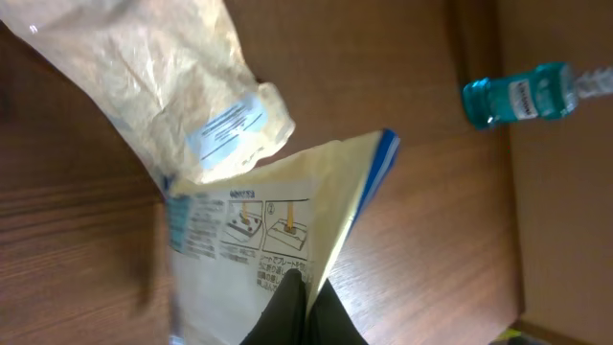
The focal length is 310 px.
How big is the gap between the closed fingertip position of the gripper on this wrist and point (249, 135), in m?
0.21

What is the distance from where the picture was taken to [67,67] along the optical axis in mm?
231

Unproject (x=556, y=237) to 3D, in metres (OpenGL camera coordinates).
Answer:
(0.462, -0.120, -0.564)

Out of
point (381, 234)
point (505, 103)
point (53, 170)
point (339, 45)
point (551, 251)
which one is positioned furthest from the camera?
point (551, 251)

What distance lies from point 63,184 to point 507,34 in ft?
2.31

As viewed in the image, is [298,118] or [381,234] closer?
[298,118]

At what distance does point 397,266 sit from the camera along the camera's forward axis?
1.406 feet

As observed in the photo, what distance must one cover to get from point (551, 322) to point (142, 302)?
0.72 meters

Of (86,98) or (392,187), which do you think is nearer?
(86,98)

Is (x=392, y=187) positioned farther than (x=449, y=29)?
No

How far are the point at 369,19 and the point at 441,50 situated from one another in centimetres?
15.0

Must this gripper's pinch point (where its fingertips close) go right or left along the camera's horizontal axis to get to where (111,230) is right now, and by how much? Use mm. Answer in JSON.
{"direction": "left", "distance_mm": 159}

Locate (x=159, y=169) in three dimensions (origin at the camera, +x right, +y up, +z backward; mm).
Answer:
(-118, 2, -253)

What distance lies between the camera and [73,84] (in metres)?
0.24

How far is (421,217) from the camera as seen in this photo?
0.46 m

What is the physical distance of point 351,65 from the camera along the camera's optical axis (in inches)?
15.24

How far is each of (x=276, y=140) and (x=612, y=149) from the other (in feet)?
1.77

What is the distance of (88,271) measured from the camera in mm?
247

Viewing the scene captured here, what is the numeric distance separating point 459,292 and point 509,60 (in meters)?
0.43

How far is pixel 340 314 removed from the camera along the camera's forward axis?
66mm

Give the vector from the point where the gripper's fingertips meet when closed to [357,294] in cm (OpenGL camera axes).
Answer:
(6.8, -12.1, -29.7)

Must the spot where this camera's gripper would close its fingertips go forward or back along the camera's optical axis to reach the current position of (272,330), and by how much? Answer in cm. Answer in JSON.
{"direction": "back", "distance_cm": 3.5}

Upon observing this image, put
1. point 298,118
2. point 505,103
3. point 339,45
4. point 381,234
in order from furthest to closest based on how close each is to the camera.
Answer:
point 505,103 → point 381,234 → point 339,45 → point 298,118

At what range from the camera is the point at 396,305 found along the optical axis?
0.43m

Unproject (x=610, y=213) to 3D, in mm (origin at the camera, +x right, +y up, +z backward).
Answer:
(497, -68, -500)

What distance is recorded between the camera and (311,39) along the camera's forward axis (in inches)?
14.09

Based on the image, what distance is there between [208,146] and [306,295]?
205 mm
